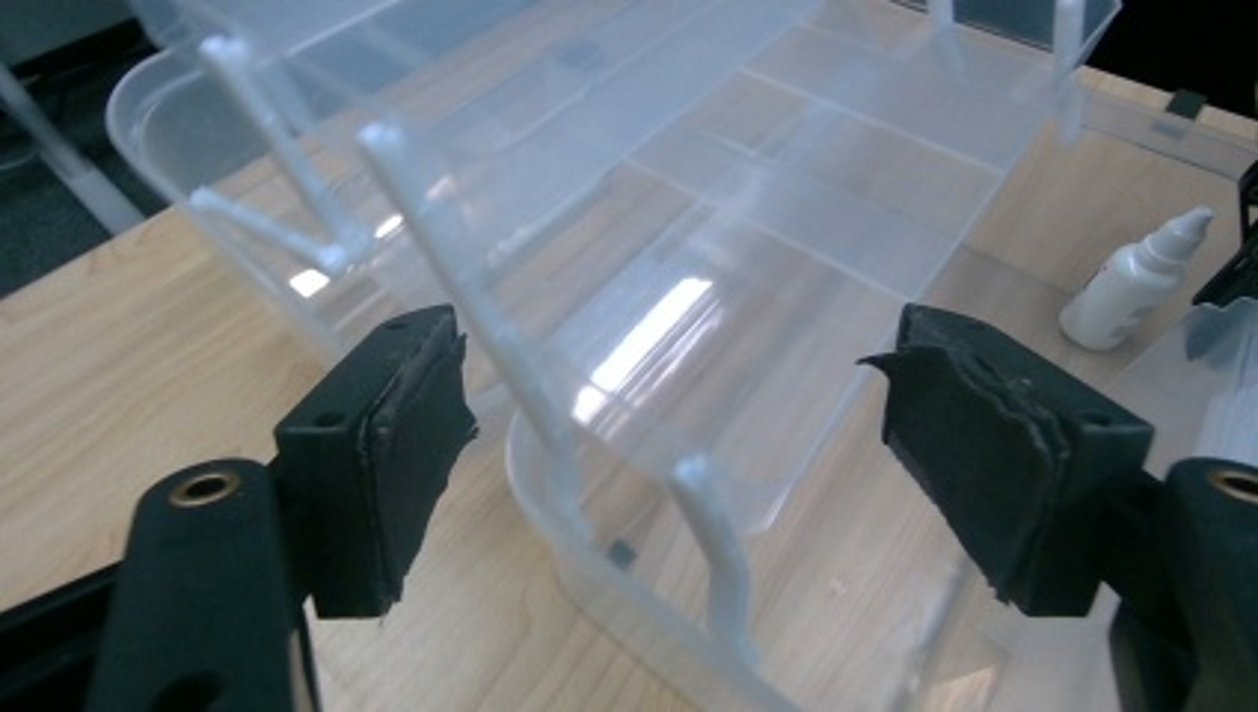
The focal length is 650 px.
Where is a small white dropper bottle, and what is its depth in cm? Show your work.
Position in the image: (1137, 283)
Edge pixels: (1075, 341), (1207, 209)
Apparent size = sqrt((1207 - 1075)^2 + (341 - 209)^2) = 187 px
Real size: about 8.6 cm
Depth = focal length * real size / apparent size = 650 * 8.6 / 187 = 29.9 cm
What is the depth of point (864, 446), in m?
0.309
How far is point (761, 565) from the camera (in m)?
0.275
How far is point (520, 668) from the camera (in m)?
0.251
